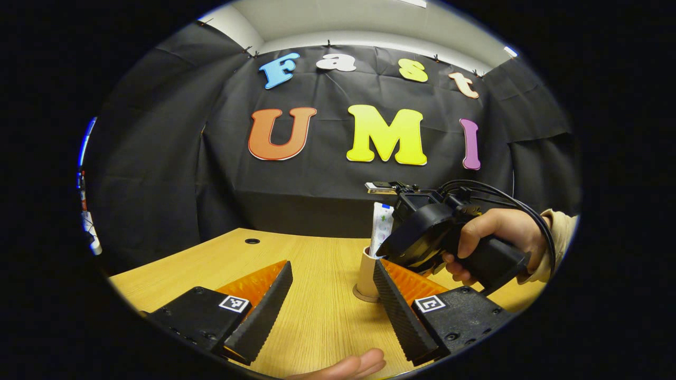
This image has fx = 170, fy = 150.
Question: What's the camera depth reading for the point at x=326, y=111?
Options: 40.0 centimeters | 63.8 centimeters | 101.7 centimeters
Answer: 63.8 centimeters

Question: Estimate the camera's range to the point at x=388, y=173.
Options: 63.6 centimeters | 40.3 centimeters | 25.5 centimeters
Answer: 63.6 centimeters

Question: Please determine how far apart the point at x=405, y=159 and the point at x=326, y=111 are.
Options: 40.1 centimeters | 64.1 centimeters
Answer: 40.1 centimeters

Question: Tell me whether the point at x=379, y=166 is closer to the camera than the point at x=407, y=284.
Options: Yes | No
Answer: No

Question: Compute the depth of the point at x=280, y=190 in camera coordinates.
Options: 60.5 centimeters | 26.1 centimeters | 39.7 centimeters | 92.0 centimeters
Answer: 60.5 centimeters

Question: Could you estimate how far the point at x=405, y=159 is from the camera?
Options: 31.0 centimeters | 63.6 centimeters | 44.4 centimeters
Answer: 63.6 centimeters

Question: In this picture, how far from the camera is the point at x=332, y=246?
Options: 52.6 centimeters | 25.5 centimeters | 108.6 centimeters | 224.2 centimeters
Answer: 52.6 centimeters

